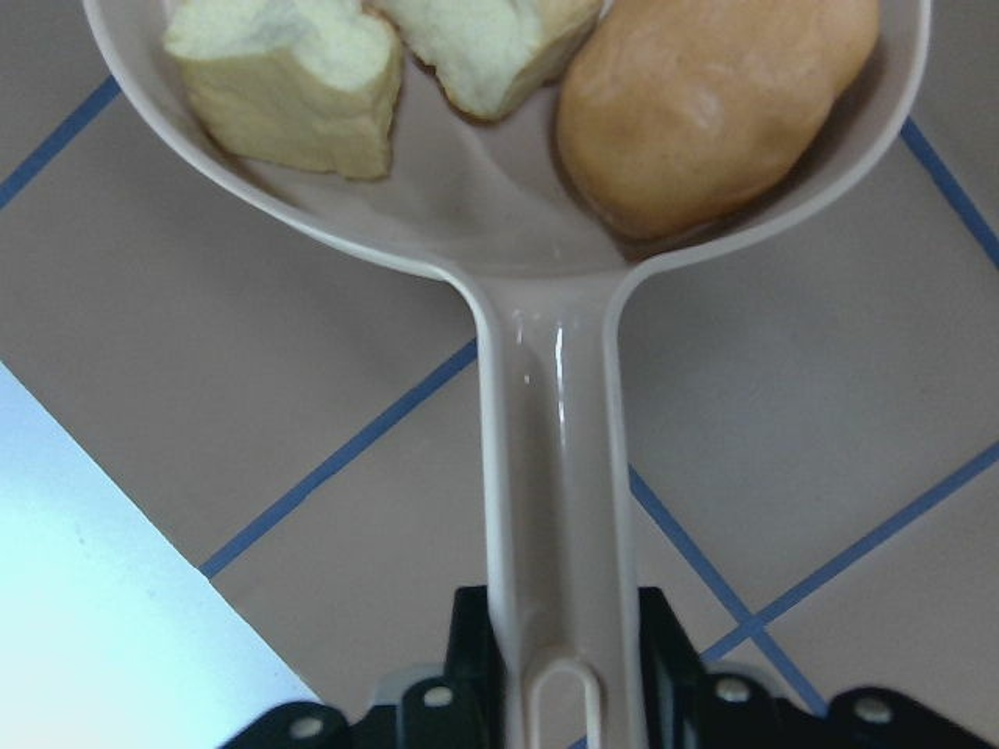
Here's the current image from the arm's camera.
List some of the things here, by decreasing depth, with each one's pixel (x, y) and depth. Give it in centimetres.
1. bread chunk: [487, 56]; 22.5 cm
2. bread chunk: [675, 116]; 21.2 cm
3. bread chunk: [302, 85]; 21.0 cm

